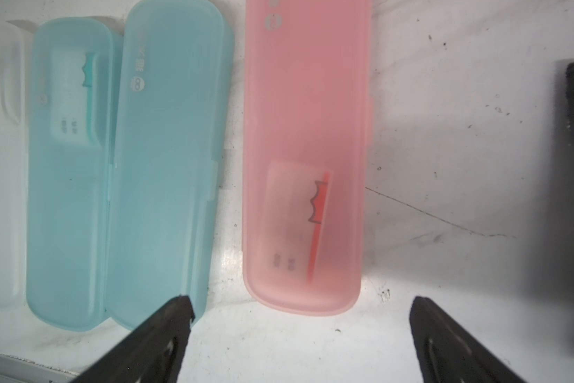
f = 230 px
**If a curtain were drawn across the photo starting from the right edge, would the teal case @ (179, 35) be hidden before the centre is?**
no

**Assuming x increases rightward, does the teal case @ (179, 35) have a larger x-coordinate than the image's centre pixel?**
no

